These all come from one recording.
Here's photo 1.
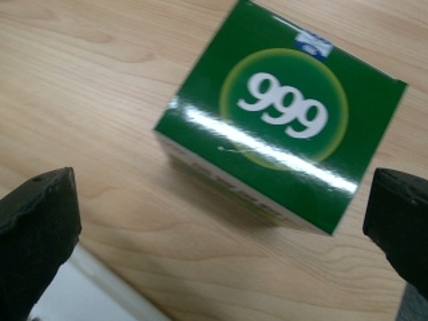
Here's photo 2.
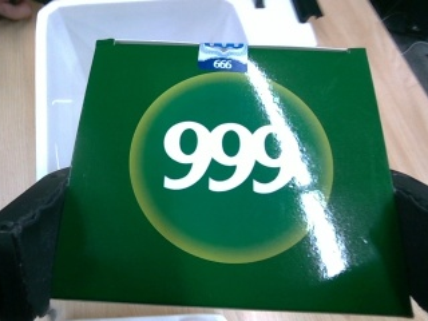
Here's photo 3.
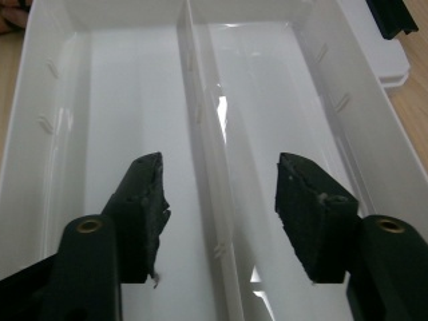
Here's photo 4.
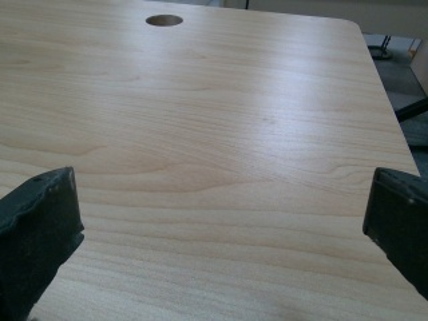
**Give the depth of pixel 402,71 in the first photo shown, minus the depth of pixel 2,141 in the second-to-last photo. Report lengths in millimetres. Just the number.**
-49

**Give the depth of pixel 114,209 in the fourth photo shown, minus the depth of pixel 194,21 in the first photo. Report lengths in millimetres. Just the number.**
-59

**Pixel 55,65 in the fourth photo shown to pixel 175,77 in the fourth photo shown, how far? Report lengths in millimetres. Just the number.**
119

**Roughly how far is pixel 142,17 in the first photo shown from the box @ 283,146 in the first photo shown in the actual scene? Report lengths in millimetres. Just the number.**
155

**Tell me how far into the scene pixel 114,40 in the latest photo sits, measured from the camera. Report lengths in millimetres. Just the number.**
322

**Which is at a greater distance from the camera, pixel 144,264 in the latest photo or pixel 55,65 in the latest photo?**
pixel 55,65 in the latest photo

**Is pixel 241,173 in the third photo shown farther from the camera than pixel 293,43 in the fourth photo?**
No

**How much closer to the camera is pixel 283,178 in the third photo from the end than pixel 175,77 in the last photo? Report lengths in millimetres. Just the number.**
180

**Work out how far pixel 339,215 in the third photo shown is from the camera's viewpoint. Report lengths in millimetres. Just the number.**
69

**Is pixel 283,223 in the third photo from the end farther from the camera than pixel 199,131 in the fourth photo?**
No

